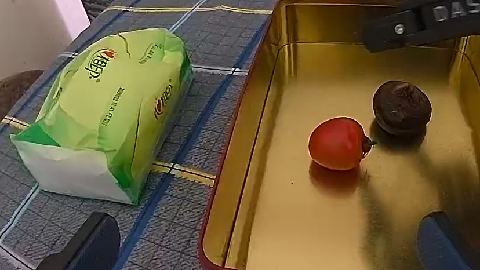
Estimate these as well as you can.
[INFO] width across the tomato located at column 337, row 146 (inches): 1.3
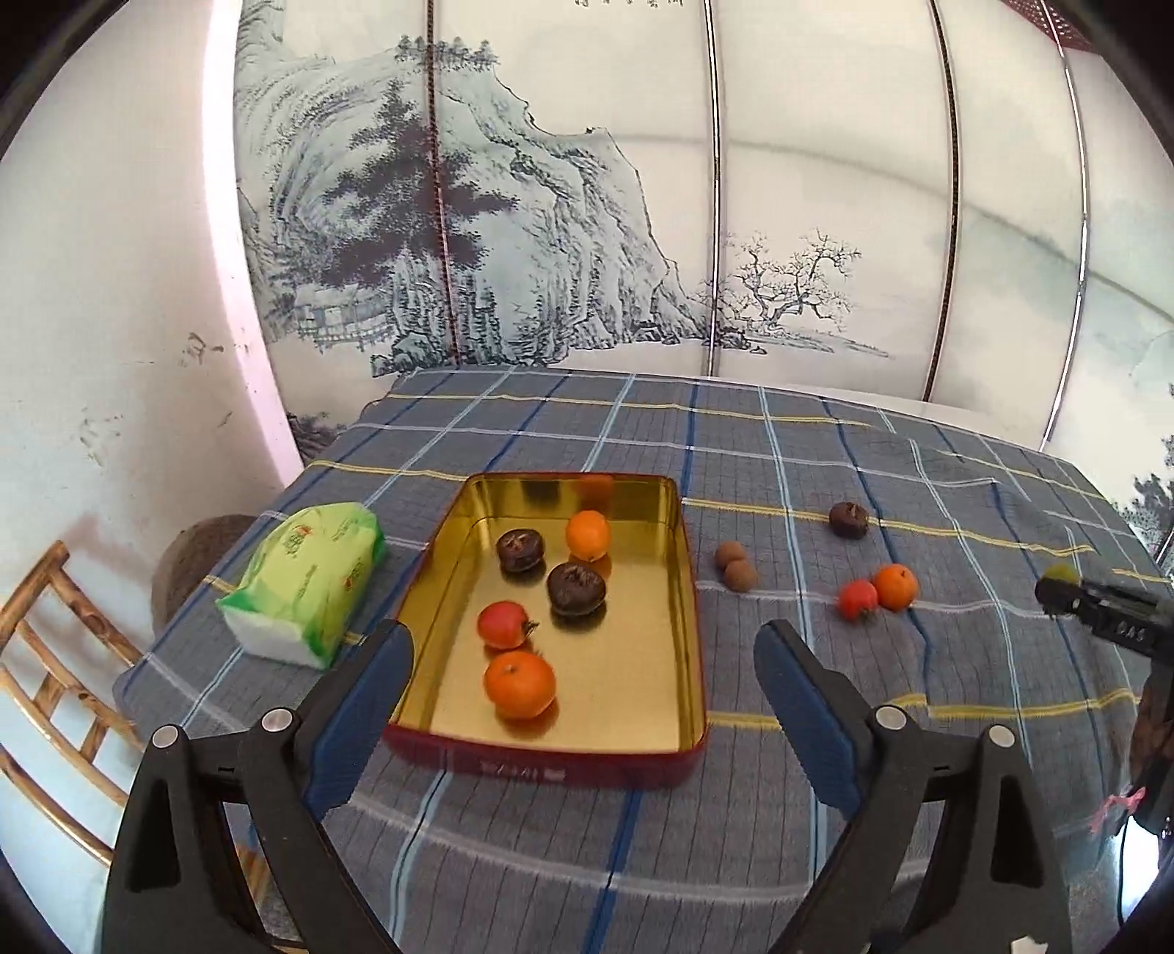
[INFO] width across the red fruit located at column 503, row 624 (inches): 1.3
